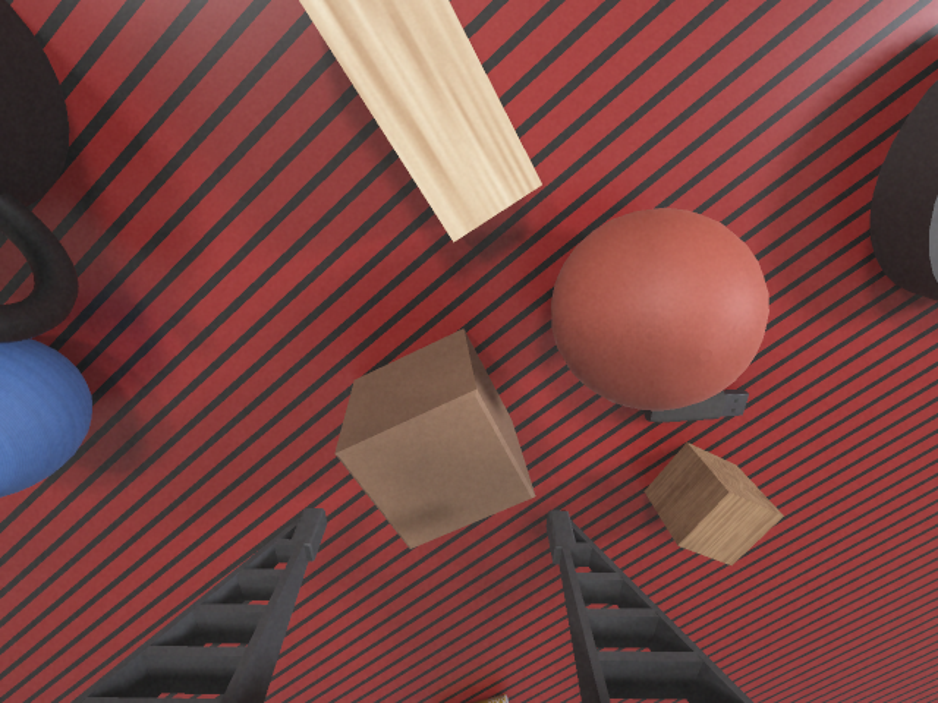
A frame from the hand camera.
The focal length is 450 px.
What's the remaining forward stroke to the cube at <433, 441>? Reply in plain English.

Something like 1.2 cm.

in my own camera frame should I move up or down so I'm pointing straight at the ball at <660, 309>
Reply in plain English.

Up, toward the ball at <660, 309>.

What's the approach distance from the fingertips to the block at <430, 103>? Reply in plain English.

3.6 cm in the pointing direction.

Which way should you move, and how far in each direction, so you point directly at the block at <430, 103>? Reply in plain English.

Slide 0.0 cm left and 11.7 cm up.

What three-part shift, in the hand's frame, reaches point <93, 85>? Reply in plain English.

Move the gripper 10.5 cm left, 12.3 cm up and 5.6 cm forward.

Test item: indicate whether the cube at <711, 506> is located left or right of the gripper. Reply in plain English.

I'm going with right.

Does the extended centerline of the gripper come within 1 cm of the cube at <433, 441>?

no

